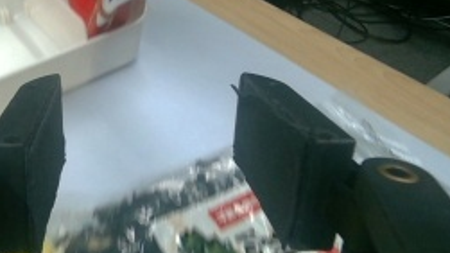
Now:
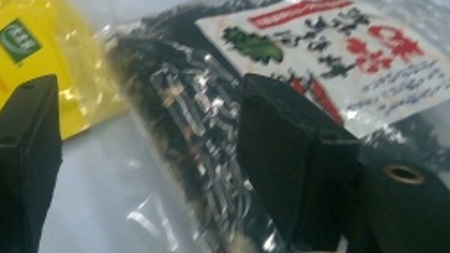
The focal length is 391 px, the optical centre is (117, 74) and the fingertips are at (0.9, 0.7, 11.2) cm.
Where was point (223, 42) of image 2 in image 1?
out of view
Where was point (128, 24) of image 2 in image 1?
[78, 220]
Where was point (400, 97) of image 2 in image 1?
out of view
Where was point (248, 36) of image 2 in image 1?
[208, 244]
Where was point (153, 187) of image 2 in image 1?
out of view
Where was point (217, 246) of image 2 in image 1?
out of view
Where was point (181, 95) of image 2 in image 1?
out of view
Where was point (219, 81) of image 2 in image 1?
out of view
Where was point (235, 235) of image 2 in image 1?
out of view
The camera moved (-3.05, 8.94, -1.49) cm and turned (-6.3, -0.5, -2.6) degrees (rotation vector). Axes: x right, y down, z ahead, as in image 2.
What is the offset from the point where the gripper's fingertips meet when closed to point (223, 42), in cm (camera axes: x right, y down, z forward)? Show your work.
Match in image 1: out of view, so can't triangulate
Estimated depth ≈ 22.0 cm
Right of the camera = (x - centre x) × depth / focal length = (223 - 117) × 22.0 / 391 = 6.0 cm
Down from the camera = (y - centre y) × depth / focal length = (42 - 74) × 22.0 / 391 = -1.8 cm
From the fingertips = (right, down, depth) - fingertips = (6.0, -1.8, 22.0) - (0.9, 0.7, 11.2) = (5.1, -2.5, 10.8) cm
Between the fingers? no
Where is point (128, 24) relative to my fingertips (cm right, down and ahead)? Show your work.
Match in image 1: (78, 220)
Lens distortion: small
Without the rotation = (78, 220) rotated by (6.3, 0.5, 2.6) degrees = (77, 171)
Parallax in y = 171 - 24 = 147 px
Pixels from centre = 171 - 74 = 97 px
Depth = (focal length × move down - pixels from centre × move ahead) / parallax = (391 × 8.94 - 97 × (-1.49)) / 147 = (3495.54 - (-144.53)) / 147 = 3640.07 / 147 = 24.8 cm
Right of the camera = (x - centre x) × depth / focal length = (128 - 117) × 24.8 / 391 = 0.7 cm
Down from the camera = (y - centre y) × depth / focal length = (24 - 74) × 24.8 / 391 = -3.2 cm
From the fingertips = (right, down, depth) - fingertips = (0.7, -3.2, 24.8) - (0.9, 0.7, 11.2) = (-0.2, -3.9, 13.6) cm
Between the fingers? no
